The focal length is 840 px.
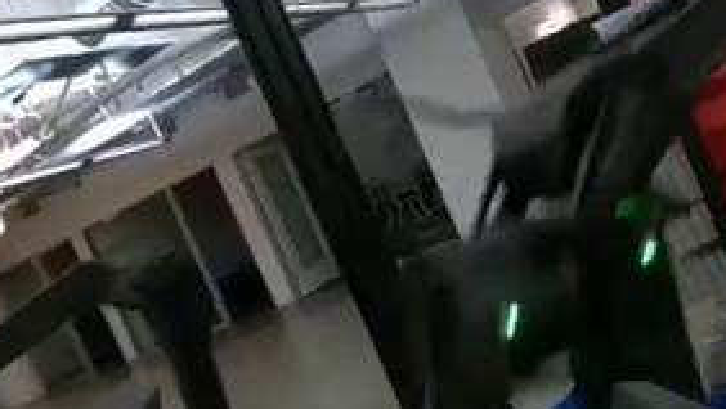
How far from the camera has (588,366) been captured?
1.233 ft

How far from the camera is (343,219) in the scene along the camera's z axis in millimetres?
668

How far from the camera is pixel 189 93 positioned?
18.332 ft

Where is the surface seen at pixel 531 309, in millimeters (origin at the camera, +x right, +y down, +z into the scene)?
(68, 44, 344)

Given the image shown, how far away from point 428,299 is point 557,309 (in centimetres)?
5.4

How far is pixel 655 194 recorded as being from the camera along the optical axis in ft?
1.239

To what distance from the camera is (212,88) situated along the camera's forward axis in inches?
221.45

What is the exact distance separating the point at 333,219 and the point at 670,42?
1.043 feet

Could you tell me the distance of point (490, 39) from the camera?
5.806m

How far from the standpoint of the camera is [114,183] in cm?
546.9

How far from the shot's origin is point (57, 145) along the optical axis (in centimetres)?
526.8

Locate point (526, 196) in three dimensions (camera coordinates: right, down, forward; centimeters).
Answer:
(7.7, -0.3, 40.5)

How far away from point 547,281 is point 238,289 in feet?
17.767

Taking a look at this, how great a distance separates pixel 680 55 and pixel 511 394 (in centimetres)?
18.5

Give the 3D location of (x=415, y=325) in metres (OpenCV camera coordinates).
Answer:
(0.023, 0.056, 0.381)

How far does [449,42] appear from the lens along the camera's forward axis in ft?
19.240
